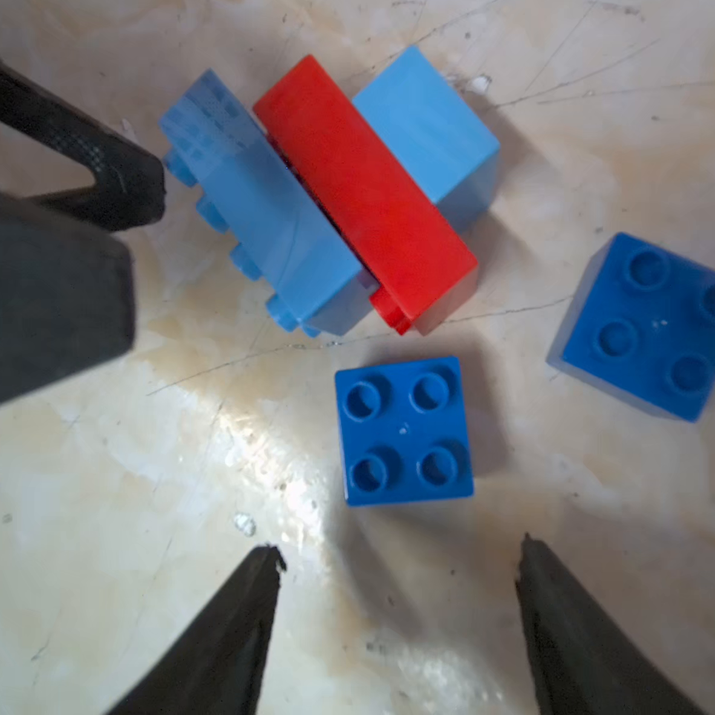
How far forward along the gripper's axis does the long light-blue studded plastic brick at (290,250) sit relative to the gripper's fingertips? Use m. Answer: 0.032 m
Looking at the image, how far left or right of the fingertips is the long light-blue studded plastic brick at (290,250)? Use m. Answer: left 0.025 m
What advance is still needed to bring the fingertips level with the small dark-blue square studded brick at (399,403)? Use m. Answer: 0.022 m
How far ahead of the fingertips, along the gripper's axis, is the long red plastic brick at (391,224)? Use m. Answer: 0.032 m
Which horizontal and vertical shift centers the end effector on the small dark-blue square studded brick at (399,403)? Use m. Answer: right 0.001 m; up 0.031 m
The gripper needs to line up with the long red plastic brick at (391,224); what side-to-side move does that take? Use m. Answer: left 0.001 m
